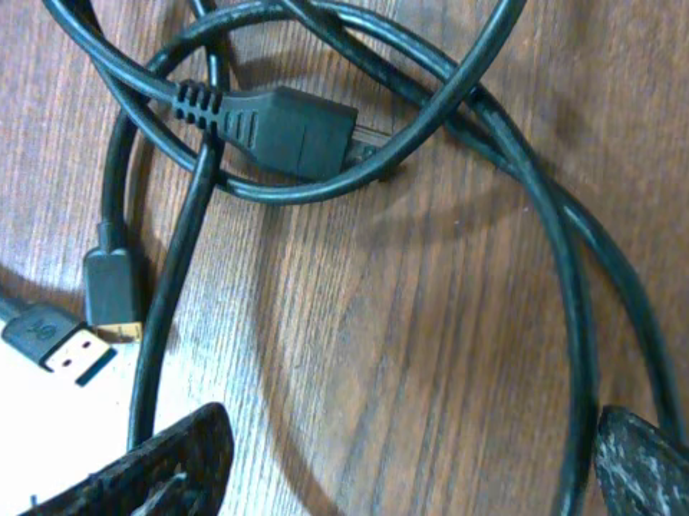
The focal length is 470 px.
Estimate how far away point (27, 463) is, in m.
0.14
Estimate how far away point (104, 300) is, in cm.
13.2
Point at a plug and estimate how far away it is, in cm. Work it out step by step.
Location: (48, 334)
Opposite edges: (19, 314), (98, 371)
Size in pixels = sqrt((98 - 19)**2 + (371 - 314)**2) = 97 px
Actual size ~ 2.7 cm
Distance = focal length * actual size / size in pixels = 470 * 2.7 / 97 = 13.1 cm
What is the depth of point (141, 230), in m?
0.14
